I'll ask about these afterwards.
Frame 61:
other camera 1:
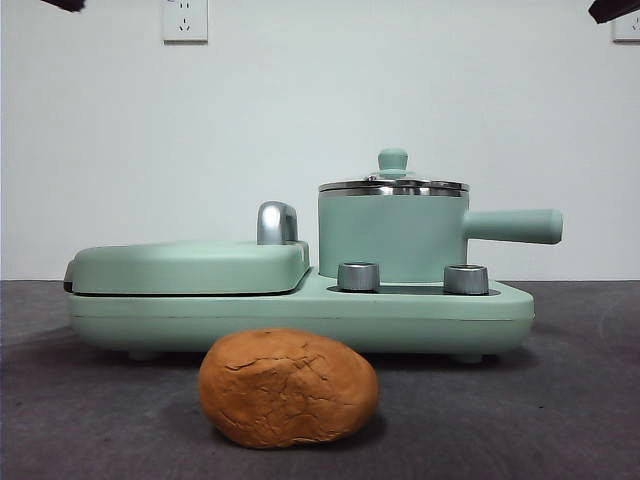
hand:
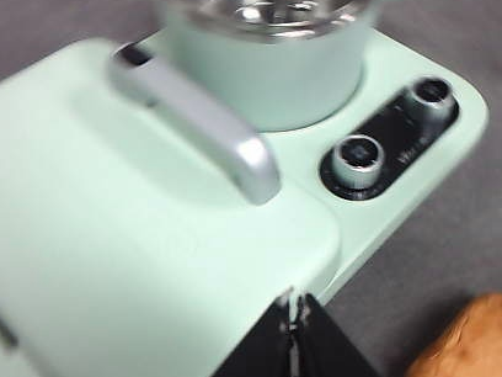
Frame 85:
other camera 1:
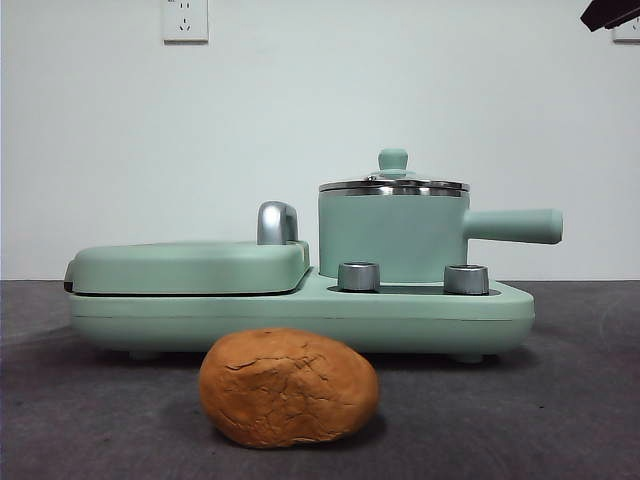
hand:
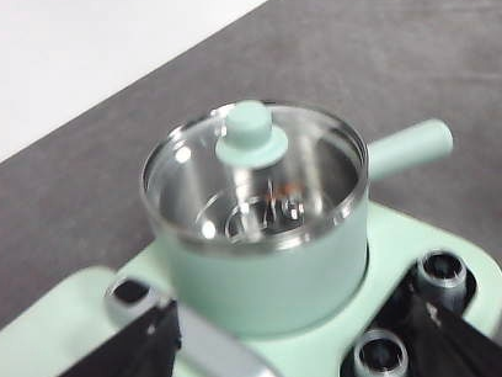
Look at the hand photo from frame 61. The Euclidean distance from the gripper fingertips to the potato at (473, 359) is 24.0 centimeters.
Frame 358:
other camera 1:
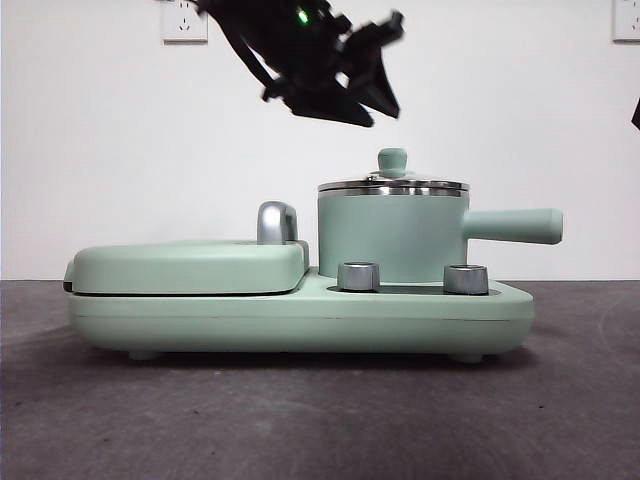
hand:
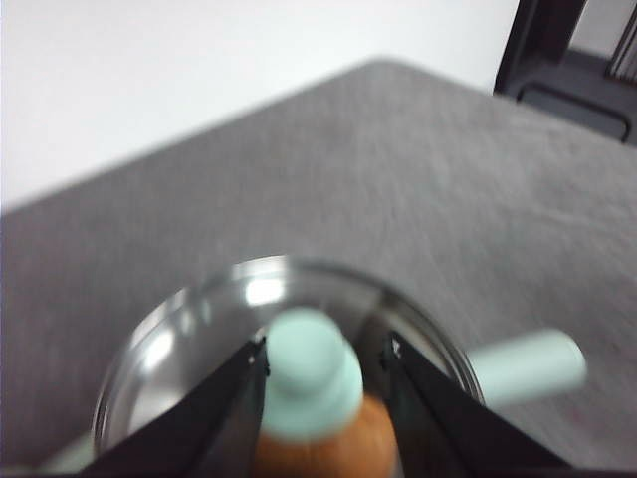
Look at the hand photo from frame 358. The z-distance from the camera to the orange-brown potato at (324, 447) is 17.5 centimeters.
